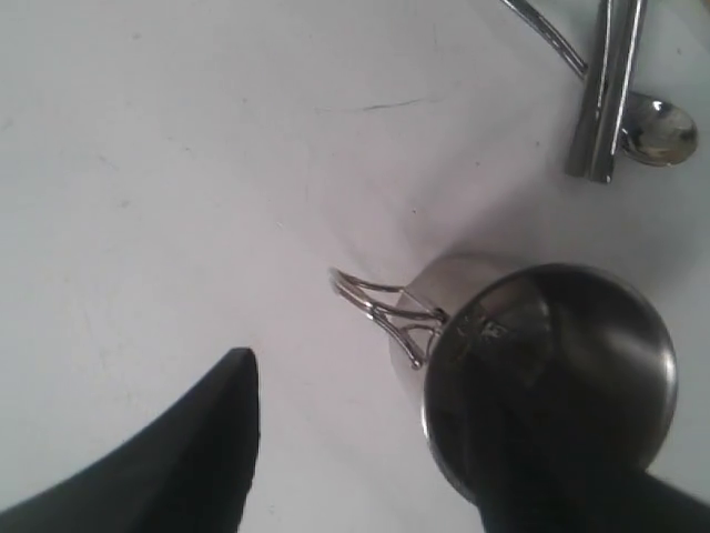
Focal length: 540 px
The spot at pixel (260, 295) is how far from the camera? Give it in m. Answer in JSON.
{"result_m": 0.230}

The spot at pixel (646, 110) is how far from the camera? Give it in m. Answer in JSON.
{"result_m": 0.235}

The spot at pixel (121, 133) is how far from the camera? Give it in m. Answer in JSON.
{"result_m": 0.220}

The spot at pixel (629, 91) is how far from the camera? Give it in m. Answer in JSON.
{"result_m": 0.235}

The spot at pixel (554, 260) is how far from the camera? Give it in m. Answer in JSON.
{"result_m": 0.245}

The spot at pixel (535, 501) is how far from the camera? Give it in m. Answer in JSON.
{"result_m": 0.078}

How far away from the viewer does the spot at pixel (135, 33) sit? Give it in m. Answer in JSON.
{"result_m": 0.218}

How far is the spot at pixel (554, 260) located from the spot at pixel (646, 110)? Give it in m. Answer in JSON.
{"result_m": 0.074}

